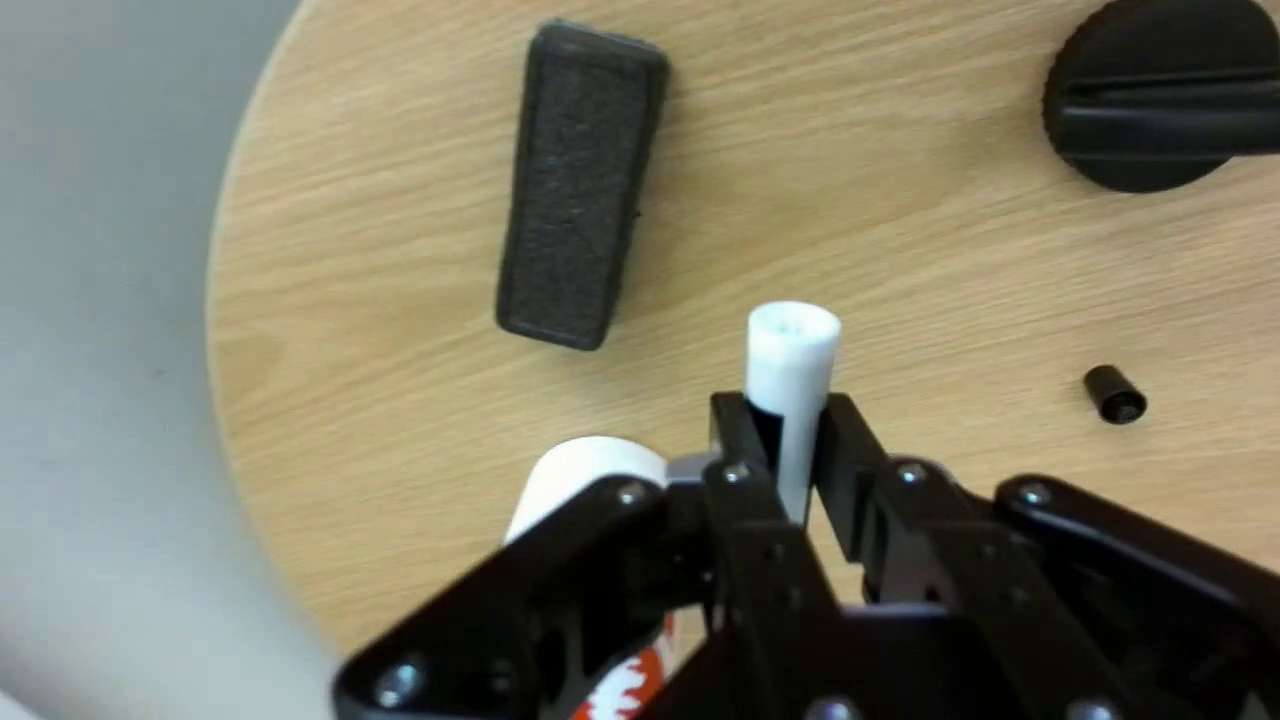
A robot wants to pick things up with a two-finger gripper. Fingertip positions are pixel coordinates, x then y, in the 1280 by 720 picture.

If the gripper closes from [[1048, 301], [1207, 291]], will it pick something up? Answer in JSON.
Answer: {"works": false, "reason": "misses"}

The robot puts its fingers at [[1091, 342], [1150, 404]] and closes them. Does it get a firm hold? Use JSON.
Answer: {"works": true}

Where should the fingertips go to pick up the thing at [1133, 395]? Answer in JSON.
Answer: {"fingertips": [[1062, 405], [1151, 358]]}

